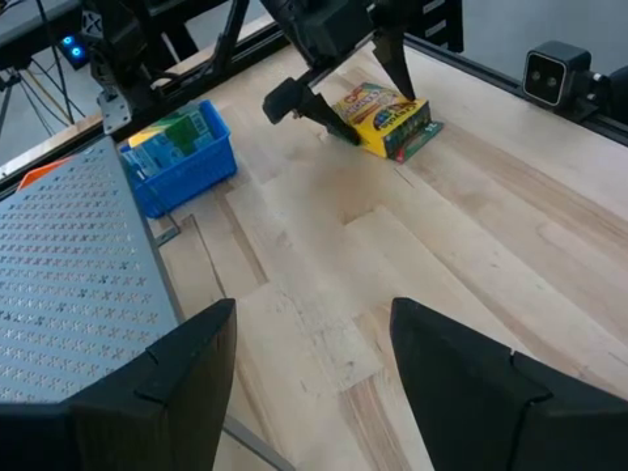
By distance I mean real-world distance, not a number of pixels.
distance the point at (348,441) to the point at (560,382): 25 centimetres
distance the point at (291,449) to the point at (182,249): 25 centimetres
distance the point at (96,24) to the point at (339,257): 48 centimetres
distance from camera to the point at (582,291): 31 centimetres
the point at (339,257)-the point at (291,449) closer to camera: The point at (291,449)
